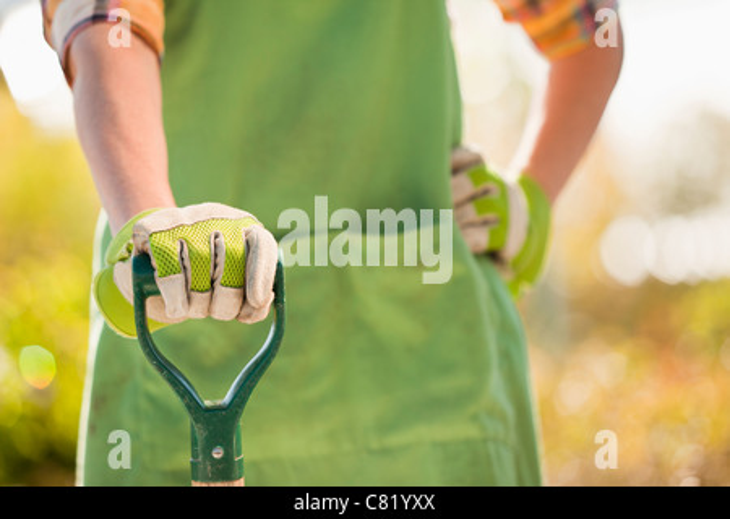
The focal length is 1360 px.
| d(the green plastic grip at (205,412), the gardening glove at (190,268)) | 12 cm |
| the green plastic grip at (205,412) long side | 19 cm |
